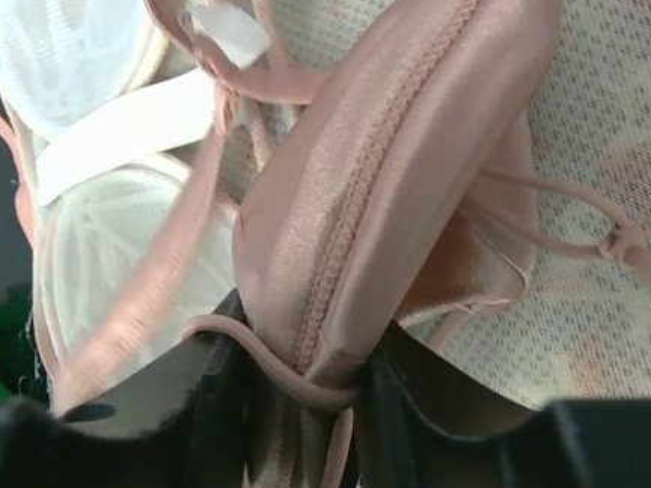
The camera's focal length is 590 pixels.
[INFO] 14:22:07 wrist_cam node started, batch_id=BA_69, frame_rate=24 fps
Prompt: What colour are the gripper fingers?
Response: The gripper fingers are black.

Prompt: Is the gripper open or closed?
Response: The gripper is closed around the satin item.

Prompt: How far is the point @ [380, 152] from me, looking through this camera? In centimeters, please. Reply in plain English.
Response: About 10.1 centimetres from the camera.

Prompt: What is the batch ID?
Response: The batch ID is BA_69.

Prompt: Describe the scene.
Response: A close-up shows a shiny pink satin item with a stitched seam and thin cords, between two black gripper fingers. Behind it are pale patterned fabric and white rounded pieces edged with trim. A dark area with a bit of green shows at the left edge.

